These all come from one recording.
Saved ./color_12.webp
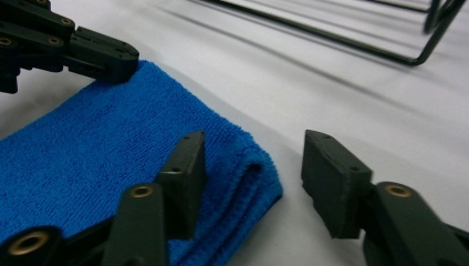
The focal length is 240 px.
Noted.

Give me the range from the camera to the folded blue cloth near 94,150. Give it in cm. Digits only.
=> 14.0
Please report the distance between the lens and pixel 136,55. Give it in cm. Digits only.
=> 17.0
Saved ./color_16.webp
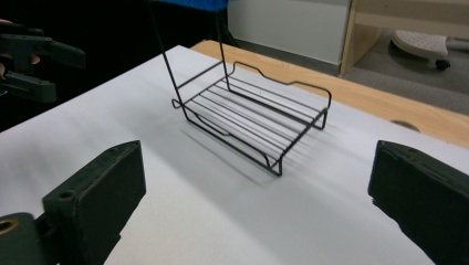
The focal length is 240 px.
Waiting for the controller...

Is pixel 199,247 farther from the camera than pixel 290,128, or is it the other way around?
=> pixel 290,128
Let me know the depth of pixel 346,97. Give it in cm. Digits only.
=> 43.0
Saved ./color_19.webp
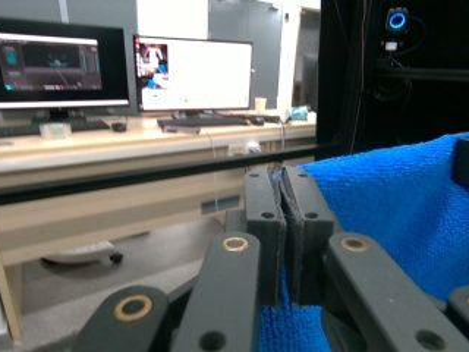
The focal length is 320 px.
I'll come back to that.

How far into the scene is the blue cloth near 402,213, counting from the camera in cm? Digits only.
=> 15.9
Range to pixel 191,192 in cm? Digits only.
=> 145.7
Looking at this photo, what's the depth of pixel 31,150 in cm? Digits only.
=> 107.8
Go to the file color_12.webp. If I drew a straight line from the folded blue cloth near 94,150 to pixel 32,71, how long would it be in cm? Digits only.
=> 15.5
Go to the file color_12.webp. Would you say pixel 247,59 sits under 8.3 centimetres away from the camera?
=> Nope
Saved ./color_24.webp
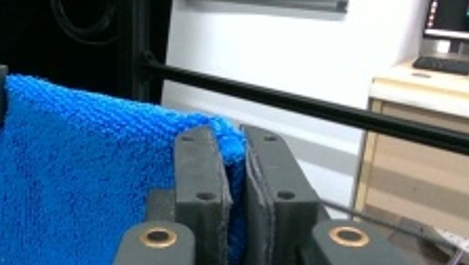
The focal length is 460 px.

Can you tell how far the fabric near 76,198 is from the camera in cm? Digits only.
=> 15.7
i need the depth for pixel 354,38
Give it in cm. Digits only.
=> 138.1
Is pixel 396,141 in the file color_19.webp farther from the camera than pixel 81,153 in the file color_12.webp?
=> Yep
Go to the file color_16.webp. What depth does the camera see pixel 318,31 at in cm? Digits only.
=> 142.2
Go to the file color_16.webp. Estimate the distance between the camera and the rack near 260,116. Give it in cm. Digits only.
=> 39.9
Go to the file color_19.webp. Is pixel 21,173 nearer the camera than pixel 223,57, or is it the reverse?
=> pixel 21,173
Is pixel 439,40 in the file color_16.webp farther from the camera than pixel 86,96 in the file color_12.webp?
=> Yep
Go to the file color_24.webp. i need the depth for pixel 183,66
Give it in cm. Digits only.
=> 177.3
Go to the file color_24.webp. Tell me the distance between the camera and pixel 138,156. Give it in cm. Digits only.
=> 12.5
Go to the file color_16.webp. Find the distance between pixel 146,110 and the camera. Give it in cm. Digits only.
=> 45.9
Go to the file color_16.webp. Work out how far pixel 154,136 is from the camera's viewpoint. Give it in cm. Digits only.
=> 40.1
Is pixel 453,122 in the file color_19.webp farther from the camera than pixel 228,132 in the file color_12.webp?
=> Yep
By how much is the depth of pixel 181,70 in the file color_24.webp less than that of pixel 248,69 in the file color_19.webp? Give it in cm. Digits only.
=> 31.4
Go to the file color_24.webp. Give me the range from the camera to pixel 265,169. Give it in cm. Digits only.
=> 9.2
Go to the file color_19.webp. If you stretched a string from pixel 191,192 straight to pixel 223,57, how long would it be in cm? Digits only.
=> 73.8
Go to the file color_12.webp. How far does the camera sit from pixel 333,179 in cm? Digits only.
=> 7.5
